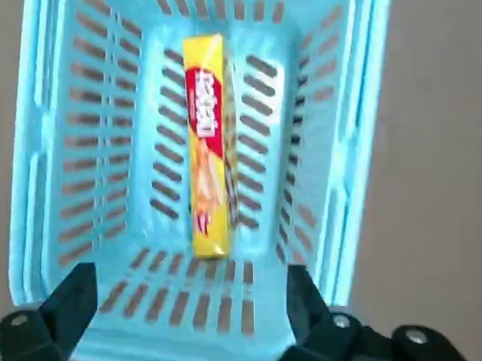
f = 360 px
**Question:** For the light blue basket at <55, 115> to come early in a sideways sweep across the picture, which side should the sweep start on, right or left?
**Answer:** left

**Question:** If this photo were flipped left-to-right, on which side would the light blue basket at <55, 115> appear, right or left?
**Answer:** right

